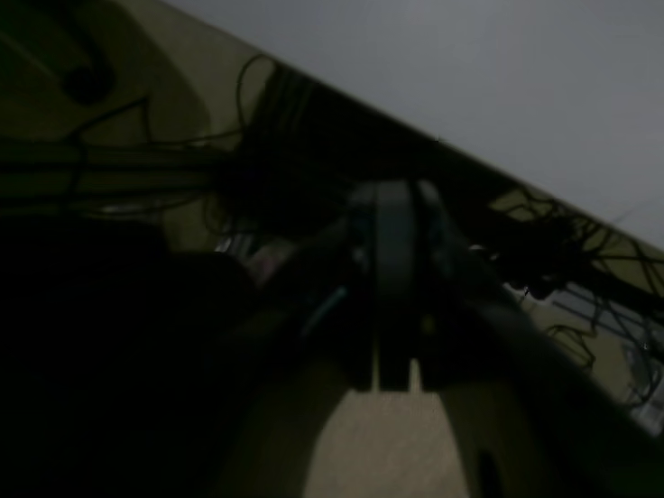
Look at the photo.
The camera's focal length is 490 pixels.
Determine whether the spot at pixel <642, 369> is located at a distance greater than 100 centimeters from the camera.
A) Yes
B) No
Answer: B) No
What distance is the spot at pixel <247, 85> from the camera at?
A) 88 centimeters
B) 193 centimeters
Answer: A) 88 centimeters
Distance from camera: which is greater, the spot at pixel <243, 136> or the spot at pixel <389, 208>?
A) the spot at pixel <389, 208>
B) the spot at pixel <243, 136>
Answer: B) the spot at pixel <243, 136>
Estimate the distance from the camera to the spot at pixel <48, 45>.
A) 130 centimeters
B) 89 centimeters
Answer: B) 89 centimeters
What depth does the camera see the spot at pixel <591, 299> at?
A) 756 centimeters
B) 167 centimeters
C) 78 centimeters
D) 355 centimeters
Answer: C) 78 centimeters
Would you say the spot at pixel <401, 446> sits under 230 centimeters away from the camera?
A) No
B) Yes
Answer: B) Yes
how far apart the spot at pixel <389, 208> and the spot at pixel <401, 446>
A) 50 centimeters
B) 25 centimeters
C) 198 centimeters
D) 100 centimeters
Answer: D) 100 centimeters
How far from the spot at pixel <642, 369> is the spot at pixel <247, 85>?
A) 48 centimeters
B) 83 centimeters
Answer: B) 83 centimeters
